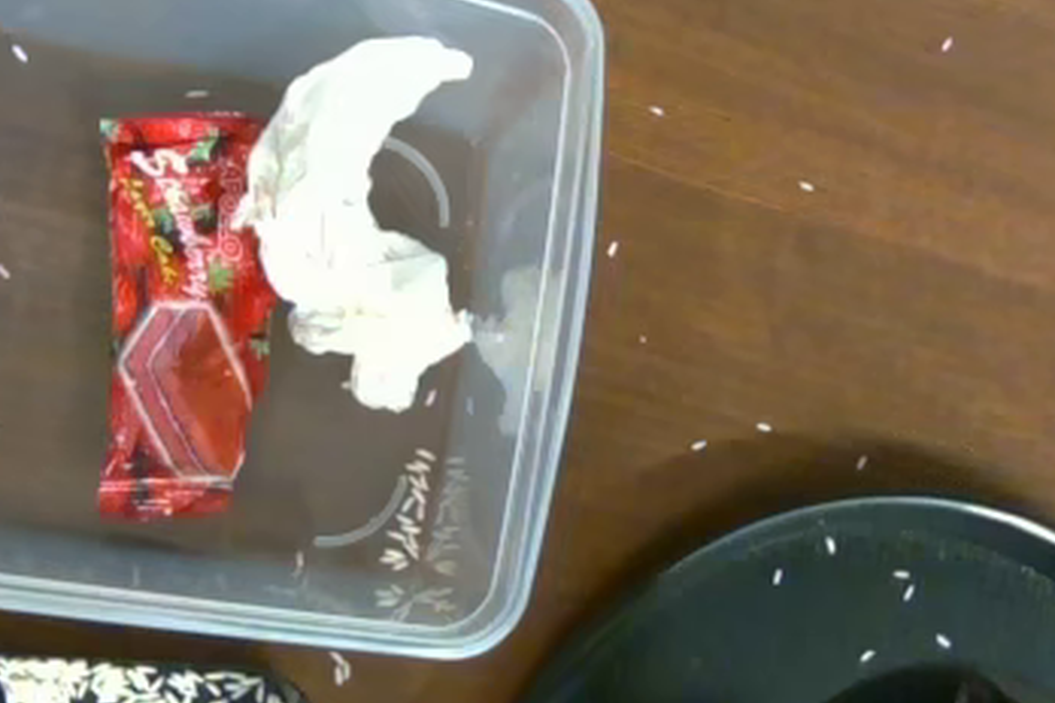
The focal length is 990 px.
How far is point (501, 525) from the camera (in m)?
0.257
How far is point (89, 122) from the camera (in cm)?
33.5
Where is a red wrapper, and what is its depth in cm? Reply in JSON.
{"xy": [195, 298], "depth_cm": 32.5}
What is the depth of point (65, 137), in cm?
33.3
